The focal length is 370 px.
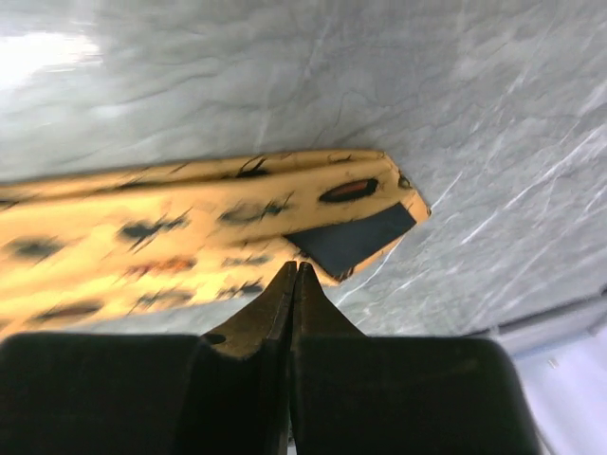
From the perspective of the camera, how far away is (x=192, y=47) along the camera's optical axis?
96mm

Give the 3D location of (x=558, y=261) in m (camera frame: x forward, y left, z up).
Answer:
(0.264, -0.177, -0.026)

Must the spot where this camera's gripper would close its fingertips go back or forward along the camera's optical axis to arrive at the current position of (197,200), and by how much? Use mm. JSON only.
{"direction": "back", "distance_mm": 30}

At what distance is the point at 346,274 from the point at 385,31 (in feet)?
0.360

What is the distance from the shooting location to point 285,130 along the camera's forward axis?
0.122m

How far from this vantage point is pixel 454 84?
12.8cm

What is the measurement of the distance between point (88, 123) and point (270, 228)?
0.067 m

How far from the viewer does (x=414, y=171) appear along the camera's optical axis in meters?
0.154

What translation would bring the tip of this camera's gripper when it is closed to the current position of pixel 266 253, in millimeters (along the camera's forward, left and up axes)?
(3, 13, 7)

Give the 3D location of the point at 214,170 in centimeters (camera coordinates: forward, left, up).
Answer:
(12.1, 3.1, 1.8)

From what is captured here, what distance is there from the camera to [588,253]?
271 millimetres

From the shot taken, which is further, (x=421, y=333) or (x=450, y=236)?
(x=421, y=333)

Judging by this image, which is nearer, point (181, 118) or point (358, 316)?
point (181, 118)

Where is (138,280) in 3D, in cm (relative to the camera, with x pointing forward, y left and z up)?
(14.2, 6.6, -2.1)

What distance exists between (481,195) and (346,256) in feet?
0.238

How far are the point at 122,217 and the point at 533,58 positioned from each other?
0.490 feet

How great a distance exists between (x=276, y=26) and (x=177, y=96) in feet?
0.109

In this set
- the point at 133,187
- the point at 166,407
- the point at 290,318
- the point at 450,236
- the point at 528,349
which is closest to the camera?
the point at 166,407

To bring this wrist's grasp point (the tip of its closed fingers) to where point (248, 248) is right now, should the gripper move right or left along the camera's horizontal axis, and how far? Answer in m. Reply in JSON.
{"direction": "left", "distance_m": 0.019}

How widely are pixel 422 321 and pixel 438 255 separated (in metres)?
0.081

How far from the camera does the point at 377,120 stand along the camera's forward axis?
0.130 metres

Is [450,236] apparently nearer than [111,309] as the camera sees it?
No

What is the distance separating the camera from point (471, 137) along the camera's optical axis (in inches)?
5.88

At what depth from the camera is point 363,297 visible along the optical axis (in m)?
0.218

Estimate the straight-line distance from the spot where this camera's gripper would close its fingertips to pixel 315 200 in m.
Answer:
0.032

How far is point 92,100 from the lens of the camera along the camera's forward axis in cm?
9.8

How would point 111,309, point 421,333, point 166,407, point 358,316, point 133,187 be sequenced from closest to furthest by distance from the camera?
point 166,407, point 133,187, point 111,309, point 358,316, point 421,333
